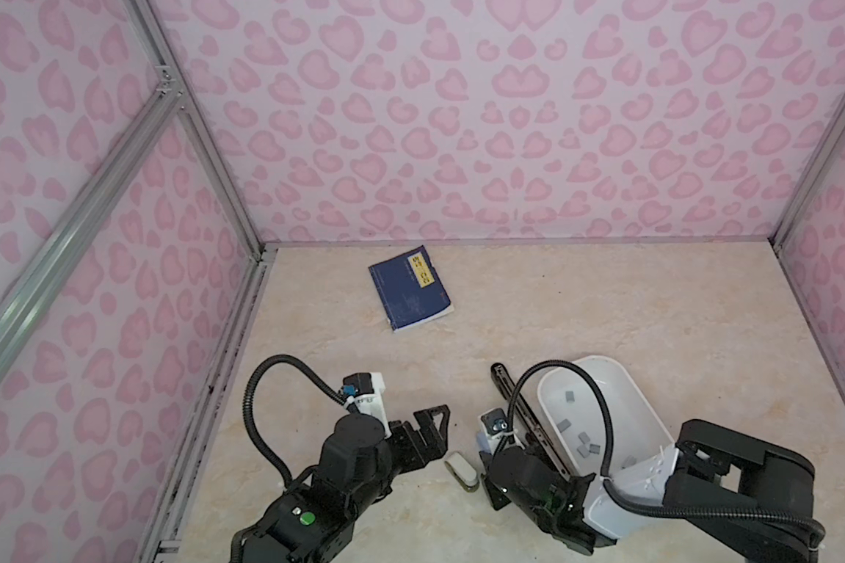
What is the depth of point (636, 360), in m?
1.036
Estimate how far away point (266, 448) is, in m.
0.603
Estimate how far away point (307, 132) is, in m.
1.057
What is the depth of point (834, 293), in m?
1.104
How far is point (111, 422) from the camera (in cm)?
82.5
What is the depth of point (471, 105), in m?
1.021
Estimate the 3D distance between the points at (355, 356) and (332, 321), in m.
0.107
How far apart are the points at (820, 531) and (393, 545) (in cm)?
59.4
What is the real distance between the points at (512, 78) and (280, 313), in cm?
65.0
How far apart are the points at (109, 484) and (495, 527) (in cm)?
58.1
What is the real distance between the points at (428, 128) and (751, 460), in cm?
80.6
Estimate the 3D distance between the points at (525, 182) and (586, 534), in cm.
71.0
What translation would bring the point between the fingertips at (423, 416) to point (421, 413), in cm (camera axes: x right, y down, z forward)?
0.9, -2.6, -9.6
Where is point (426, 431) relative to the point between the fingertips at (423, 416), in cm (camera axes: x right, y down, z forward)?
1.7, -0.3, -9.9
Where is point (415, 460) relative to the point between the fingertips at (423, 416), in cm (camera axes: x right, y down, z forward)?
0.2, 3.4, -10.3
